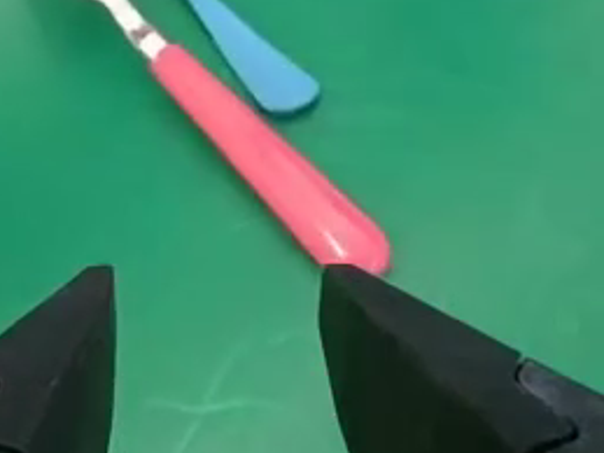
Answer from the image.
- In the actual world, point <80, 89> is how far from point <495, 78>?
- roughly 13.6 cm
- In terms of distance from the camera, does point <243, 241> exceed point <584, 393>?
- yes
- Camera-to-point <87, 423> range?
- roughly 8.2 cm
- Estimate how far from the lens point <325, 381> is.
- roughly 20.0 cm
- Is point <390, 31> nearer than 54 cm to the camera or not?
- yes
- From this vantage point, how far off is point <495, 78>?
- roughly 25.6 cm
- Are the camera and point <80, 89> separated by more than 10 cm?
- yes
